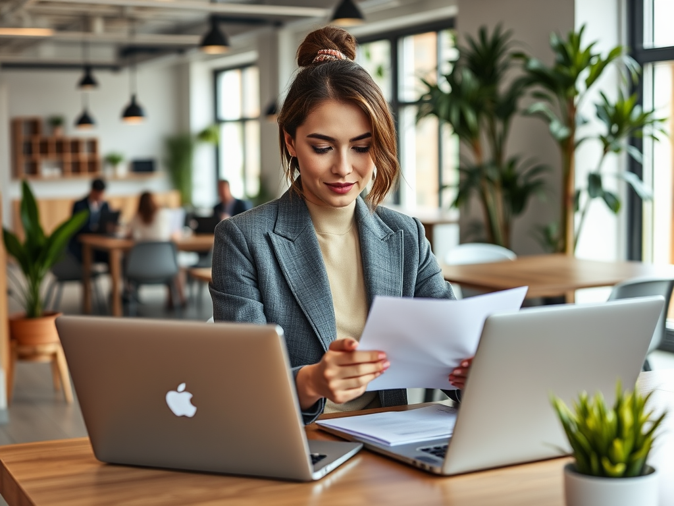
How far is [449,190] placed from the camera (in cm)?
915

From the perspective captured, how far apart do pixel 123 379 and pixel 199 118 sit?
13.1 m

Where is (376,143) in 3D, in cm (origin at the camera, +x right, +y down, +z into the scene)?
(8, -21, 166)

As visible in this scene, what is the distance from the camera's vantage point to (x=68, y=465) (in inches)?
52.6

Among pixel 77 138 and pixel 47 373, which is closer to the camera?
pixel 47 373

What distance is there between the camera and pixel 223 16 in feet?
31.5

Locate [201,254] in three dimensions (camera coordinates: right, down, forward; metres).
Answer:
(-1.37, 0.02, 8.62)

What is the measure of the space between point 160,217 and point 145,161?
6966 mm

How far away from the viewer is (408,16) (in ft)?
29.6

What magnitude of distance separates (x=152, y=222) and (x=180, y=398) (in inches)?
245

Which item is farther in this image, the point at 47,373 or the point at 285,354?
the point at 47,373

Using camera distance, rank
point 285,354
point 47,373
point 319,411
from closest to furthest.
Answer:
point 285,354 → point 319,411 → point 47,373

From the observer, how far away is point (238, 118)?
13.4 meters

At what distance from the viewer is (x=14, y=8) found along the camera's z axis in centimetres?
877

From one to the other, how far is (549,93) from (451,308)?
5.40 meters

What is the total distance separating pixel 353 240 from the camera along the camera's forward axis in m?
1.85

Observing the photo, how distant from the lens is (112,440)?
4.25 ft

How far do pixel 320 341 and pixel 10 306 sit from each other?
812cm

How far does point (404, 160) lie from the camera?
9742 mm

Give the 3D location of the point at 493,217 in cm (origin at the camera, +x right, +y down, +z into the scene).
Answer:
(111, -25, 605)

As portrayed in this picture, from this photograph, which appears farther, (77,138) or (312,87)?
(77,138)

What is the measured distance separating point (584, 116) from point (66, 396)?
3.91m

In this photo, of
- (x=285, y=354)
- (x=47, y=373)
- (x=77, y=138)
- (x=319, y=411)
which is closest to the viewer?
(x=285, y=354)
